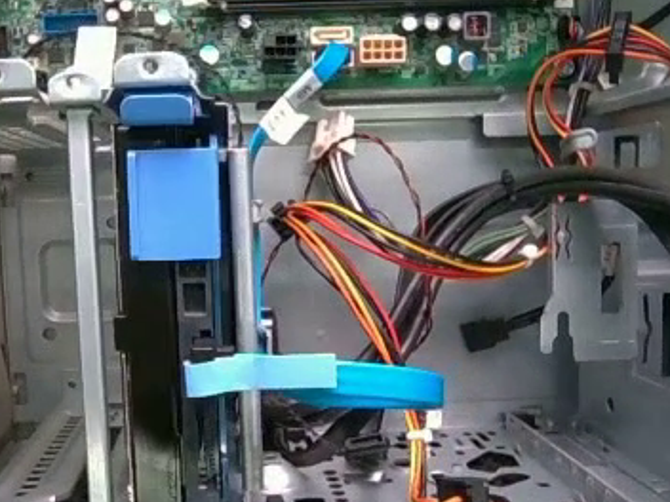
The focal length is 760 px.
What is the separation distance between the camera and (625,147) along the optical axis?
30.9 cm

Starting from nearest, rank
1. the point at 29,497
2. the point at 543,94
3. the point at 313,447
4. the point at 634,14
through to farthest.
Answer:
the point at 29,497 < the point at 313,447 < the point at 543,94 < the point at 634,14

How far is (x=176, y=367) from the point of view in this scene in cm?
17.9

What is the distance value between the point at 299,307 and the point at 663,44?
173mm

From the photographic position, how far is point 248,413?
18.8 cm

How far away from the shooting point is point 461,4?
1.040 feet

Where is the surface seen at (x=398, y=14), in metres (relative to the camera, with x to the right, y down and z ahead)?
(0.025, -0.097, 0.318)

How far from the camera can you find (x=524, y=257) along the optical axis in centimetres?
28.6

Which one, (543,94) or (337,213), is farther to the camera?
(543,94)

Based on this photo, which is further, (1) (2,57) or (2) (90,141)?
(1) (2,57)

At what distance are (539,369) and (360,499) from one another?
126 millimetres

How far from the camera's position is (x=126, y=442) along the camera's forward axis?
17.8 centimetres

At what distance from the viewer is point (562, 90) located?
0.334 metres

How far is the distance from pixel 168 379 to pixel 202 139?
5.9 centimetres

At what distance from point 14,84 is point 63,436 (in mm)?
159

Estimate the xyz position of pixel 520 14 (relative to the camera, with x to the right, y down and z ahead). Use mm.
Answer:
(76, -98, 327)

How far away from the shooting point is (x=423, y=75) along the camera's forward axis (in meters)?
0.323
